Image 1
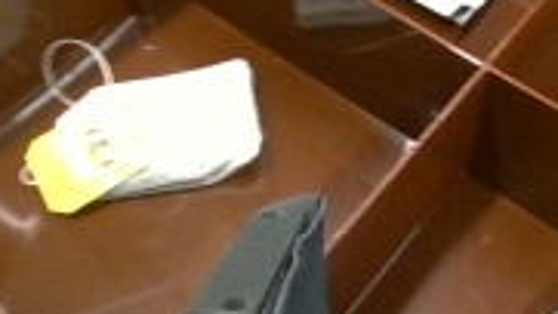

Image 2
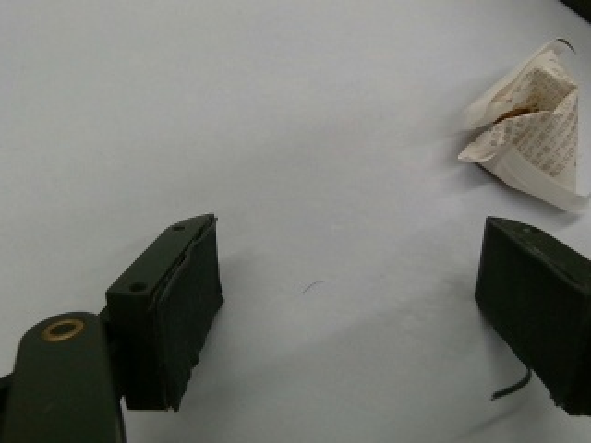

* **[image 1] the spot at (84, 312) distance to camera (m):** 0.190
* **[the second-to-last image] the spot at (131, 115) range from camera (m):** 0.213
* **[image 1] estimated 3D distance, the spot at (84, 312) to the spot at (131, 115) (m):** 0.059
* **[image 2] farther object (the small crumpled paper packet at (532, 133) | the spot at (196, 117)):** spot at (196, 117)
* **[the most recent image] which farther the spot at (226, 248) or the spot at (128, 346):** spot at (226, 248)
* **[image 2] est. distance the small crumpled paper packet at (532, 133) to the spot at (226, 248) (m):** 0.088
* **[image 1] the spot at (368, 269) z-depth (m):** 0.171
